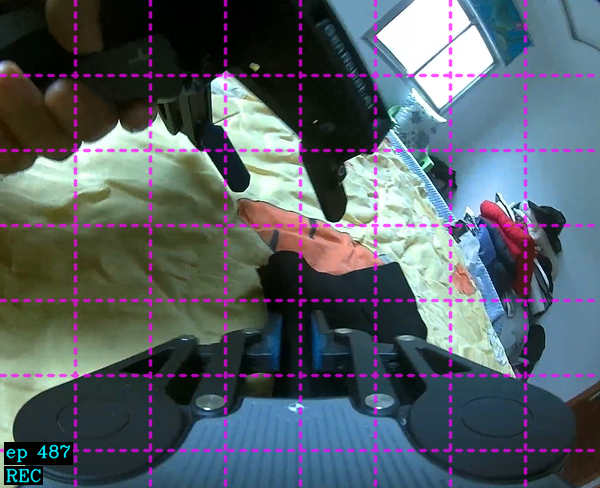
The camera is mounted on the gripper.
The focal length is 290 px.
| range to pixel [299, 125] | 4.6 inches |
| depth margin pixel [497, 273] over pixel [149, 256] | 53.1 inches |
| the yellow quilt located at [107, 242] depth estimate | 4.8 inches |
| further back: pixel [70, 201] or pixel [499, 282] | pixel [499, 282] |
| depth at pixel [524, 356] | 59.2 inches |
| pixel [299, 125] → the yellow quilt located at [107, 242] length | 4.3 inches |
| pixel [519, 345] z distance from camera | 56.8 inches |
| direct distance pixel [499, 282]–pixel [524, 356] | 27.0 inches |
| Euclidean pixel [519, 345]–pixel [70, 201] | 86.8 inches |
